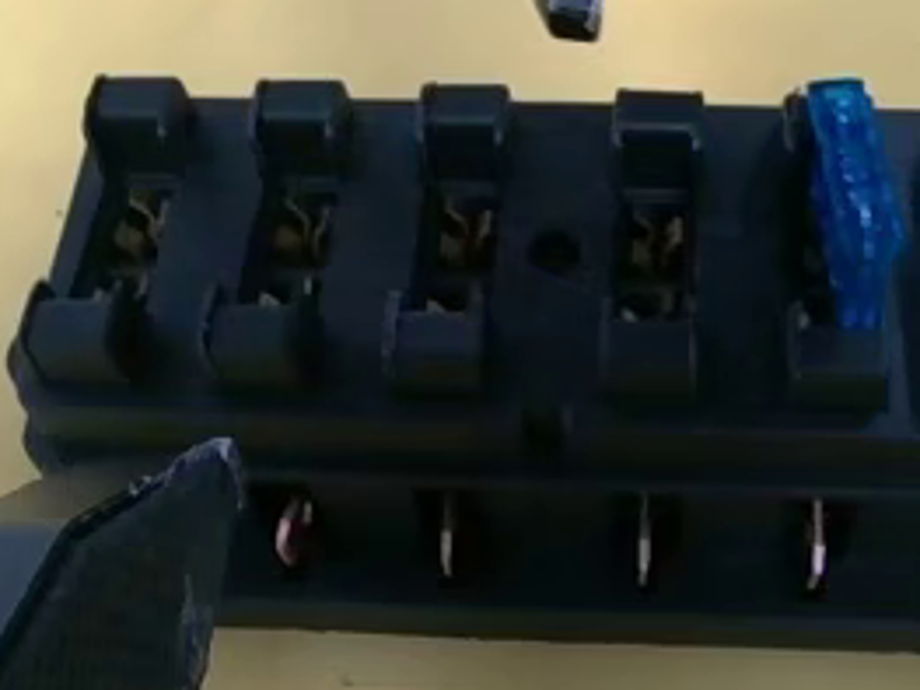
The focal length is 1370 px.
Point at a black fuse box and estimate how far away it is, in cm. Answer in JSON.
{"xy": [526, 362], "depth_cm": 11.4}
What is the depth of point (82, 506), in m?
0.080
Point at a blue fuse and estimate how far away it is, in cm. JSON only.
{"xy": [851, 187], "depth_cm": 11.3}
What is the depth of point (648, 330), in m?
0.110
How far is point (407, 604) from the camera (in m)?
0.122
